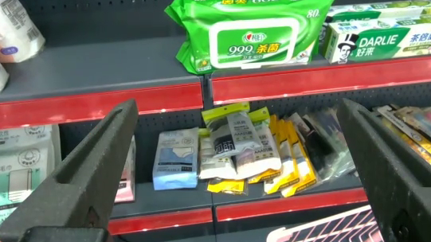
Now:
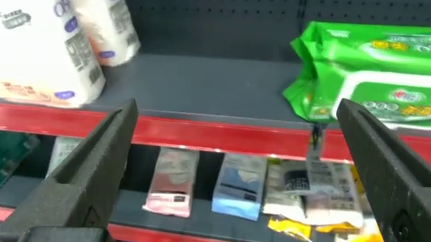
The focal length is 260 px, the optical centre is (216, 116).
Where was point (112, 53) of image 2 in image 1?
[15, 49]
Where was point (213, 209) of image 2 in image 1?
[156, 188]
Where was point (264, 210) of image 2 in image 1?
[201, 176]
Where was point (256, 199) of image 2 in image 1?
[192, 169]
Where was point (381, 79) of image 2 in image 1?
[232, 26]
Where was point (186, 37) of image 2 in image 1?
[89, 27]
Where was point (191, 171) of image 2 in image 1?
[129, 159]
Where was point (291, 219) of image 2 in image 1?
[226, 178]
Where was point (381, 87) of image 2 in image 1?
[235, 33]
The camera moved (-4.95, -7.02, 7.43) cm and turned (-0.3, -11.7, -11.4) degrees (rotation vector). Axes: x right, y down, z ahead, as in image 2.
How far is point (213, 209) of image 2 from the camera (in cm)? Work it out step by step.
In image 1: (156, 188)
Lens distortion: small
Corrected for the turn = (156, 188) rotated by (0.3, 11.7, 11.4) degrees = (197, 177)
Shift in y = 177 − 209 = -32 px
Pixels from centre = 177 − 116 = 61 px
Depth = (focal length × move down − pixels from centre × move ahead) / shift = (260 × (-7.02) − 61 × 7.43) / (-32) = (-1825.2 − 453.23) / (-32) = -2278.43 / (-32) = 71.2 cm
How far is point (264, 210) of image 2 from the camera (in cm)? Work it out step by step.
In image 1: (201, 176)
Lens distortion: small
Corrected for the turn = (201, 176) rotated by (0.3, 11.7, 11.4) degrees = (242, 176)
Shift in y = 176 − 210 = -34 px
Pixels from centre = 176 − 116 = 60 px
Depth = (focal length × move down − pixels from centre × move ahead) / shift = (260 × (-7.02) − 60 × 7.43) / (-34) = (-1825.2 − 445.8) / (-34) = -2271 / (-34) = 66.8 cm
